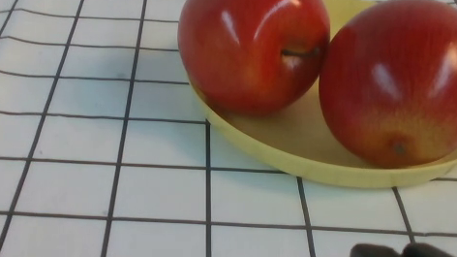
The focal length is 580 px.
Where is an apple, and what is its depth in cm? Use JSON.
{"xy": [254, 29], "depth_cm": 29.2}
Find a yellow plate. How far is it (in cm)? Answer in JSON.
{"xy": [292, 141], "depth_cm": 33.4}
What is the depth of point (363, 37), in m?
0.282
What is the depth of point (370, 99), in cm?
27.8
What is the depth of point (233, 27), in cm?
29.5
